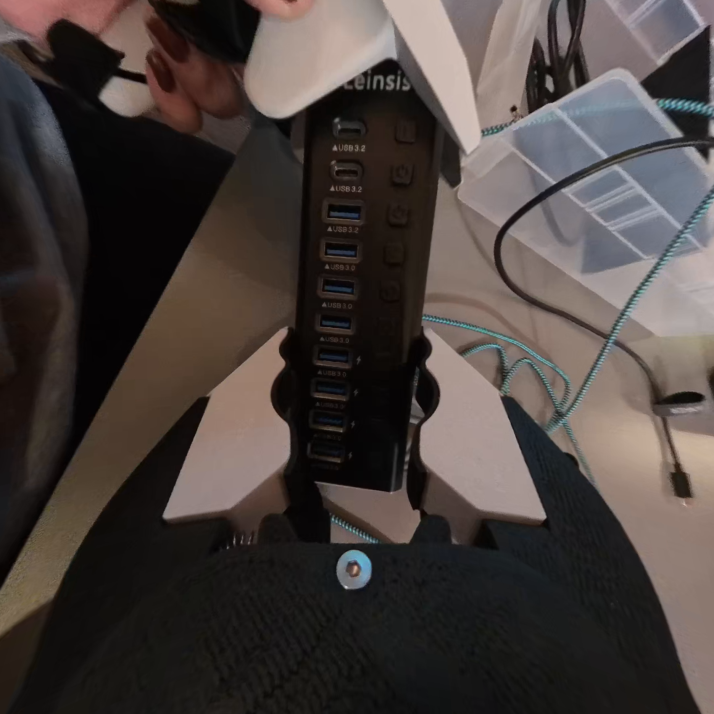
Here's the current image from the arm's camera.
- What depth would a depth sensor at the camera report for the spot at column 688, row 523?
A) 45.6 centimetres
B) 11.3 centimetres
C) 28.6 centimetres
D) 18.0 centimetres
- C
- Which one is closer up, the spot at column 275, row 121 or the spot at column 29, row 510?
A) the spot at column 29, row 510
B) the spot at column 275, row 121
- A
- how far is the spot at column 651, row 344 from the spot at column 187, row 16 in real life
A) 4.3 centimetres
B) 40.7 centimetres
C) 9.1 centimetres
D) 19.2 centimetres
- B
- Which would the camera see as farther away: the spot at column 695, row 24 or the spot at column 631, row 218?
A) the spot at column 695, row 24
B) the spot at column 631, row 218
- A
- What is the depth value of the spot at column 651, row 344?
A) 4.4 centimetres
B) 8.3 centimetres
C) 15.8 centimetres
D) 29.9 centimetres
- D
